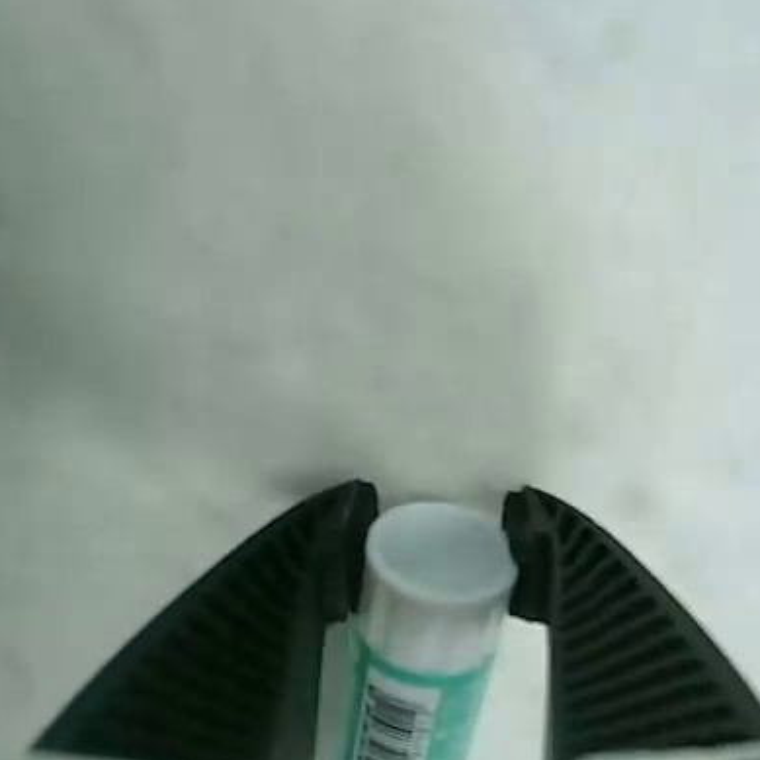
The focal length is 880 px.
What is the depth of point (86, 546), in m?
0.151
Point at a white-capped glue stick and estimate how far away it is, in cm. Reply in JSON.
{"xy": [440, 571], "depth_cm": 12.3}
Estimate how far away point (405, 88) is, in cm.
11.9
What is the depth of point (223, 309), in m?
0.134
